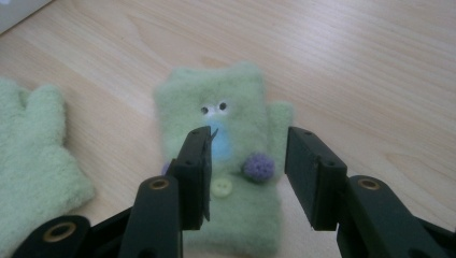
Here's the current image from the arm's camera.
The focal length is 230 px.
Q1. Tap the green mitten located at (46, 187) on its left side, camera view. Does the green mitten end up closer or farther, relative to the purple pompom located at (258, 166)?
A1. closer

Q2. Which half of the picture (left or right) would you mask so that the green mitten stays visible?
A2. right

